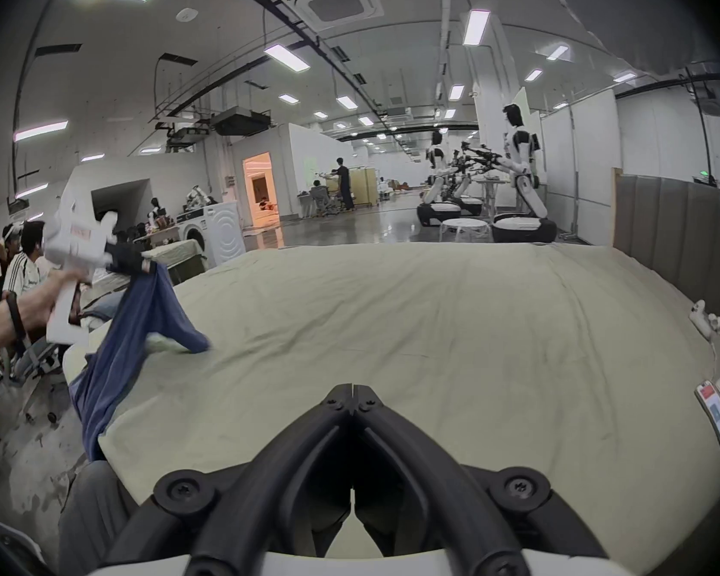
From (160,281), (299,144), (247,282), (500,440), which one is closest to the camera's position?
(500,440)

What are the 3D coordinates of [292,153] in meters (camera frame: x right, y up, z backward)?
(-2.006, 4.077, -6.503)

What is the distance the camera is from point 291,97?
6.635 meters

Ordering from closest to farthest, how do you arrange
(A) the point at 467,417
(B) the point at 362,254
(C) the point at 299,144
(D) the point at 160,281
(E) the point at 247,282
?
1. (A) the point at 467,417
2. (D) the point at 160,281
3. (E) the point at 247,282
4. (B) the point at 362,254
5. (C) the point at 299,144

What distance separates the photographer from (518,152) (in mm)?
1832

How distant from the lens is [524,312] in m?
0.428

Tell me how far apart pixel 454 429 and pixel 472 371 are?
10.4cm

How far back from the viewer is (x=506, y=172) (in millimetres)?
2213

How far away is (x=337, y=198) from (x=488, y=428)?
7489 mm

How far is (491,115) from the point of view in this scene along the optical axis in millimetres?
4275

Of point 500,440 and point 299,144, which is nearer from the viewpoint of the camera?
point 500,440

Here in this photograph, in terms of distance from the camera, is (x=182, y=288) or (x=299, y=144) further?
(x=299, y=144)

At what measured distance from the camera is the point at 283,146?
6432mm

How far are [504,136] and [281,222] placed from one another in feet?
21.904

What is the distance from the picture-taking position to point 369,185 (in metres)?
7.447

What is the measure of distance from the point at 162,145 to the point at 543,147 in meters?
9.611

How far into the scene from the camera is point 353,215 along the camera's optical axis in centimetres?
646.7

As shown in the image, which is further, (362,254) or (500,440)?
(362,254)

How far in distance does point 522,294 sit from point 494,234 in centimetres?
224.6

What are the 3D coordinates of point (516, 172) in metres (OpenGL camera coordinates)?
(1.530, 1.104, -1.902)

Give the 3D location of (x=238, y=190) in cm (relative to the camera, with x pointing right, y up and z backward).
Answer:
(-409.4, 331.5, -720.1)

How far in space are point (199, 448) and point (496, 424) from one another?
1.161 ft

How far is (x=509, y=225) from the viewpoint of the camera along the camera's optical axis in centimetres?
212.2
